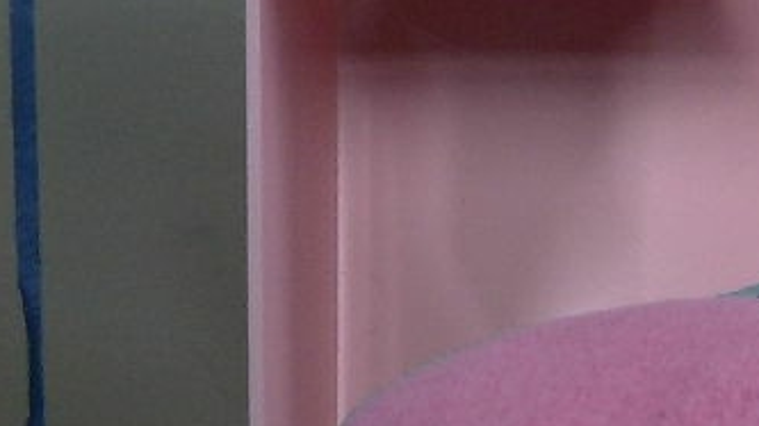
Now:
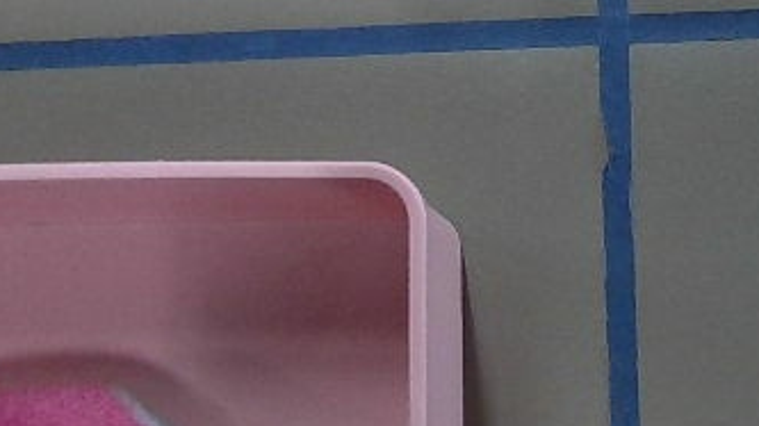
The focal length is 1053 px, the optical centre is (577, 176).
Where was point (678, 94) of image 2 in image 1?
out of view
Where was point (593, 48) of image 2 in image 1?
out of view
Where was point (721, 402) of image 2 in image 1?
out of view
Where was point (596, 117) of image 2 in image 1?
out of view
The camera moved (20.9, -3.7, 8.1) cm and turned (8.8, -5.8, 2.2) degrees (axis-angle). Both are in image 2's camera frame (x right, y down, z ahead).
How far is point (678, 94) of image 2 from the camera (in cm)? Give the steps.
Same point in image 1: out of view, so can't triangulate
Depth: about 35.6 cm
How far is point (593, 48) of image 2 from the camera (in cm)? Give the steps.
Same point in image 1: out of view, so can't triangulate
Depth: about 35.9 cm
